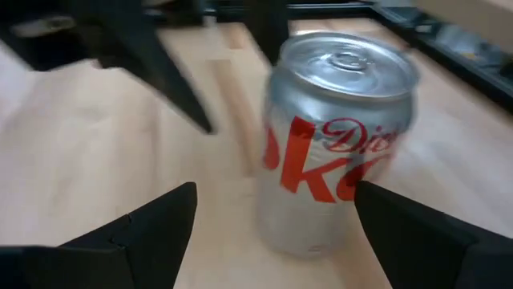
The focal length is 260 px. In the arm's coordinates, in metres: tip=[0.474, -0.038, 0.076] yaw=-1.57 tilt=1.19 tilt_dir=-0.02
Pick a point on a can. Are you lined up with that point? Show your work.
Can: at (333, 137)
Where the gripper would land if it went straight down: (265, 270)
Gap right in the picture ≈ 0.016 m
Gap up in the picture ≈ 0.003 m
Picture right, in the arm's axes = (cos(yaw), sin(yaw)) = (cos(-1.57), sin(-1.57)) = (0.001, -1.000)
Picture up, in the arm's axes = (-sin(yaw), cos(yaw)) = (1.000, 0.001)
Move = gap right × picture right + gap up × picture up = 0.016 × (0.001, -1.000) + 0.003 × (1.000, 0.001) = (0.003, -0.016) m
New position = tip + move = (0.474, -0.038) + (0.003, -0.016) = (0.477, -0.054) m
Distance to move = √(0.003² + (-0.016)²) = 0.016 m
Lined up (within 0.02 m)? 0.016 < 0.02, so yes
